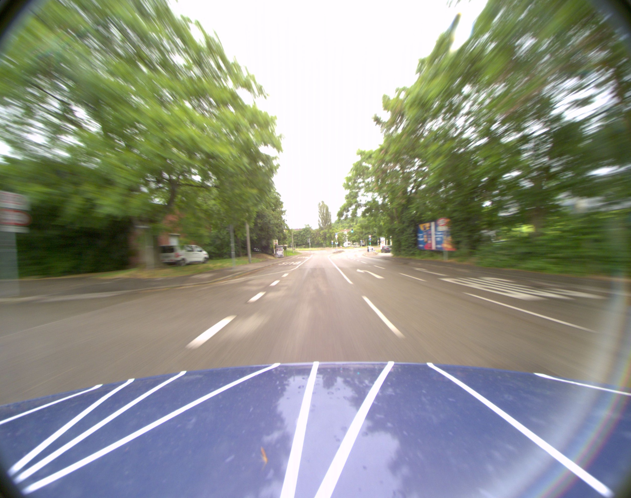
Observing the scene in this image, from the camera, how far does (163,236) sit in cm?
1169

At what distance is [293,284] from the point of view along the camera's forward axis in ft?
34.3

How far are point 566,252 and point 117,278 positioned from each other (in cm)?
2005

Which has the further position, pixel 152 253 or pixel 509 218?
pixel 152 253

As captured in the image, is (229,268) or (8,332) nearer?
(8,332)

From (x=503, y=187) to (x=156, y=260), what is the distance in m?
22.1

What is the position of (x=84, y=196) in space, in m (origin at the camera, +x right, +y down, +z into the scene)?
(-10.68, -2.53, 10.17)

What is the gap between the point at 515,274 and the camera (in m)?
9.76

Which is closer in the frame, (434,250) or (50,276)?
(50,276)

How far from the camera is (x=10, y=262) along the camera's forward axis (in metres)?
11.6

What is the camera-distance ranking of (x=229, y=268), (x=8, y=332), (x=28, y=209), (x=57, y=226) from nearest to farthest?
(x=8, y=332)
(x=28, y=209)
(x=57, y=226)
(x=229, y=268)

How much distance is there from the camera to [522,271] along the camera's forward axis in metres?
9.88

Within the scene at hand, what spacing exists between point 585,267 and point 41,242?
24149 mm

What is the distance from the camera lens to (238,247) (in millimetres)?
30960

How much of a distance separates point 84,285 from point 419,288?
14928mm

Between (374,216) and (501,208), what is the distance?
54.6ft

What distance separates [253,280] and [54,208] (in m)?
9.24

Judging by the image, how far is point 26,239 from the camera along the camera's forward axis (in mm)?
11166

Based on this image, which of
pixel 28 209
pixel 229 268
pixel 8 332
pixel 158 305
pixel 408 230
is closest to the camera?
pixel 8 332

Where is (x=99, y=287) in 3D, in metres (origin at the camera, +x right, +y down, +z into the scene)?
(-9.77, 1.60, 9.97)

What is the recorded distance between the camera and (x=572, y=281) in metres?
7.59

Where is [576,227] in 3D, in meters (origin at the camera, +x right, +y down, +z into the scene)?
(9.02, -0.84, 7.70)

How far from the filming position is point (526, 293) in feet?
23.2
